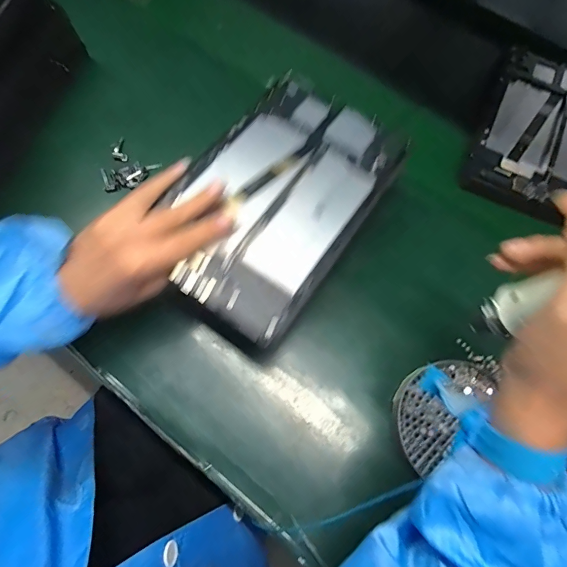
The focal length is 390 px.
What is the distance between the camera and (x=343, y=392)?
392 mm

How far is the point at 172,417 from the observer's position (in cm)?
35.9

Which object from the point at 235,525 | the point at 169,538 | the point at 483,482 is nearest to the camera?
the point at 483,482

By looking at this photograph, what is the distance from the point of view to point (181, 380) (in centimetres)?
37.2

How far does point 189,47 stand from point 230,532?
0.644 meters

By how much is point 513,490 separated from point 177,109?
0.615 m

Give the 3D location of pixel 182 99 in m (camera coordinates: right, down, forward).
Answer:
(-0.160, -0.289, 0.593)

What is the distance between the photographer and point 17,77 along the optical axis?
388 millimetres

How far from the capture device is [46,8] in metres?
0.387

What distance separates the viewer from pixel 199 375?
1.229ft

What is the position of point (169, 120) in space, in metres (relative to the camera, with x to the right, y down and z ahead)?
(-0.182, -0.259, 0.599)

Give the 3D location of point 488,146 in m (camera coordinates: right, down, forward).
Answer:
(0.248, -0.166, 0.474)

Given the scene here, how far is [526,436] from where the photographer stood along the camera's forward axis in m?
0.224

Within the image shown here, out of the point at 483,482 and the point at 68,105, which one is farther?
the point at 68,105

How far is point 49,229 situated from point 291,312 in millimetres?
208

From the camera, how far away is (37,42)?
1.281 feet

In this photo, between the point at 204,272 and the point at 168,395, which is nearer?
the point at 204,272

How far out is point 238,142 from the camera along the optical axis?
0.357m

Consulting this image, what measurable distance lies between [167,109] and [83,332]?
41.2 centimetres

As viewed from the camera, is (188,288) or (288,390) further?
(288,390)

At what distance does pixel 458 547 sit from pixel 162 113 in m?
0.618

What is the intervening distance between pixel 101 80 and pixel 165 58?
9.8 centimetres

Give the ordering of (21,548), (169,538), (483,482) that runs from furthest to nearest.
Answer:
1. (169,538)
2. (21,548)
3. (483,482)
